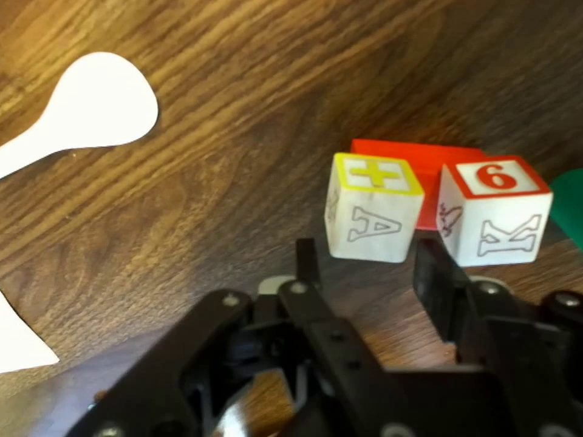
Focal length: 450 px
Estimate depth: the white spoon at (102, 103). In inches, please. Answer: 7.3 in
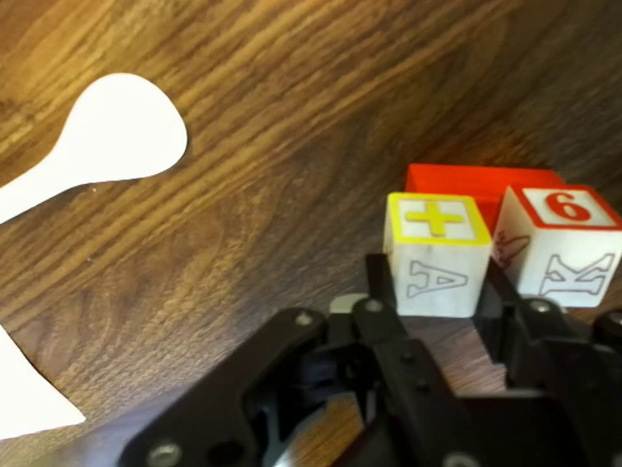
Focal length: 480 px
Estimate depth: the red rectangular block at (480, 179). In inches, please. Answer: 7.0 in
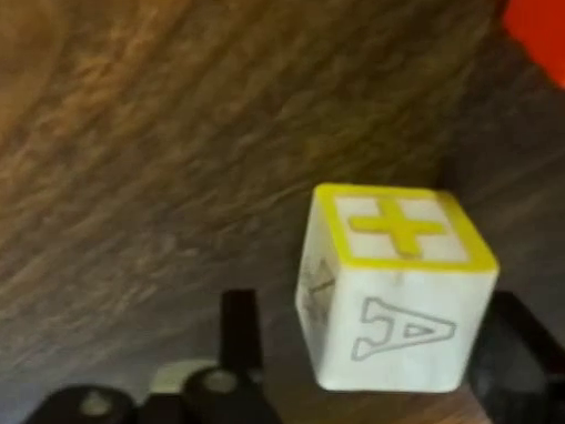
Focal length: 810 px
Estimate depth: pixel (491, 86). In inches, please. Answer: 6.3 in
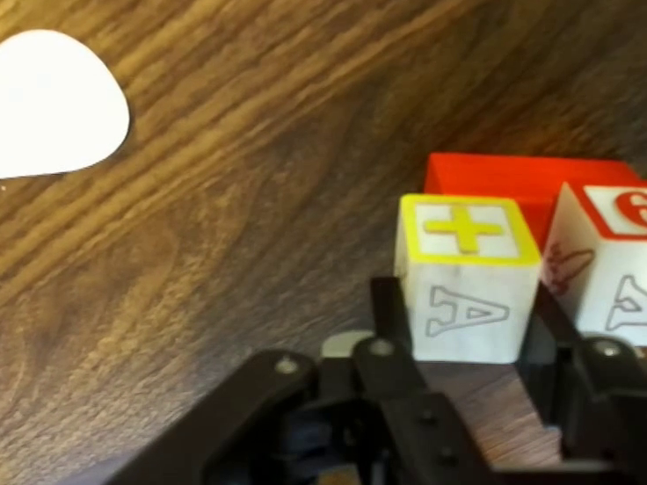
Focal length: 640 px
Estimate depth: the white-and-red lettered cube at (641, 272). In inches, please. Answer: 5.7 in
